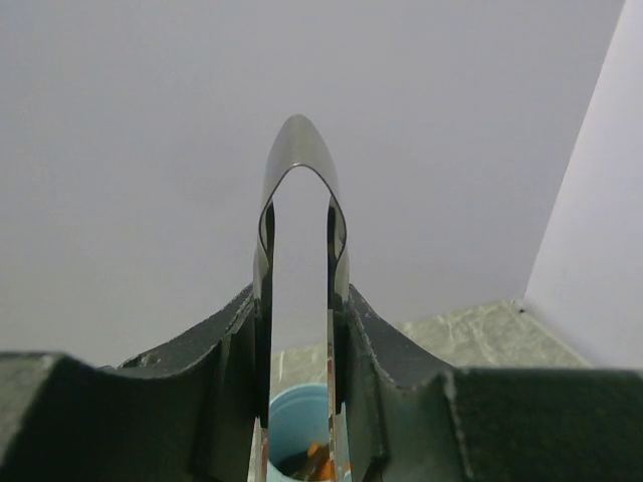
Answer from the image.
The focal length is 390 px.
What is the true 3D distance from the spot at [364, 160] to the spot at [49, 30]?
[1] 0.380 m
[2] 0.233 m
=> [1] 0.380 m
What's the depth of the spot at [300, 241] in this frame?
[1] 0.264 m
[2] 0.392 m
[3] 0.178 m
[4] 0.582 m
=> [4] 0.582 m
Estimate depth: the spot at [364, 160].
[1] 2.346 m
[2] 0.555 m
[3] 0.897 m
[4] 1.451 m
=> [2] 0.555 m
